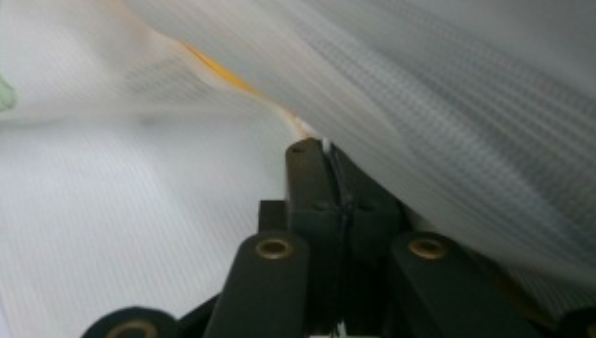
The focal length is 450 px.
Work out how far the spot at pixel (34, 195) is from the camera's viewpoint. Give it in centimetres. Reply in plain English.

The distance from the camera to the spot at pixel (34, 195) is 13.8 cm.

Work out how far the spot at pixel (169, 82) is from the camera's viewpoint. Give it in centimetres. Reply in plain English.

The distance from the camera to the spot at pixel (169, 82) is 10.8 cm.

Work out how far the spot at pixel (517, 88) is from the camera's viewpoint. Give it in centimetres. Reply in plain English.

The distance from the camera to the spot at pixel (517, 88) is 6.4 cm.

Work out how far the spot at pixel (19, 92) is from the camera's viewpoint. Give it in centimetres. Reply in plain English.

The distance from the camera to the spot at pixel (19, 92) is 10.8 cm.

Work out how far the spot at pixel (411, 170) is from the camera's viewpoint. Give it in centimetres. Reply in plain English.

The distance from the camera to the spot at pixel (411, 170) is 7.3 cm.

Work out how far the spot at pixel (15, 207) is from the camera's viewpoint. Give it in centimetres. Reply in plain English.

The distance from the camera to the spot at pixel (15, 207) is 13.9 cm.

